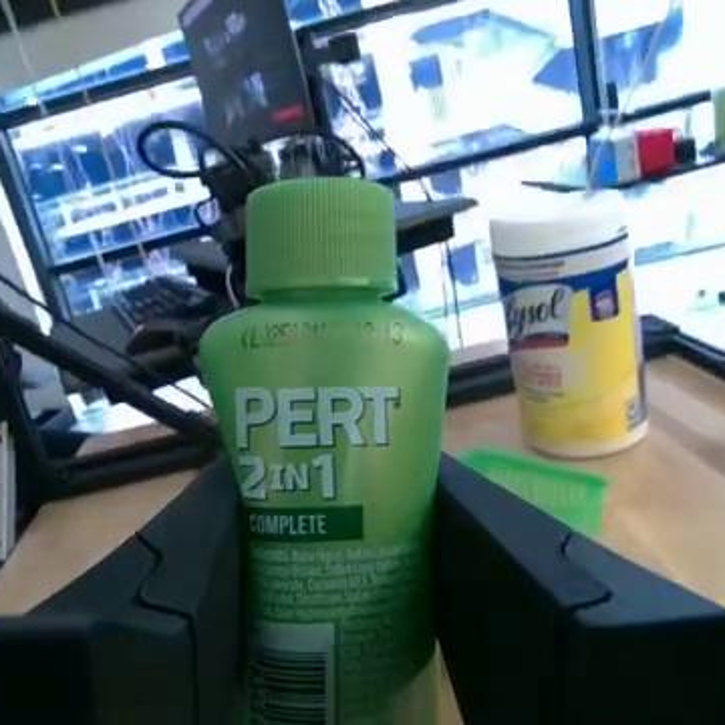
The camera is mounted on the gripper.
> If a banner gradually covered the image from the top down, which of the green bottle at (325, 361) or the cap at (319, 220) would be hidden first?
The cap
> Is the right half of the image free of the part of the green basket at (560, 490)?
No
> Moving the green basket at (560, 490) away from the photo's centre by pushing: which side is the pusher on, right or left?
Left
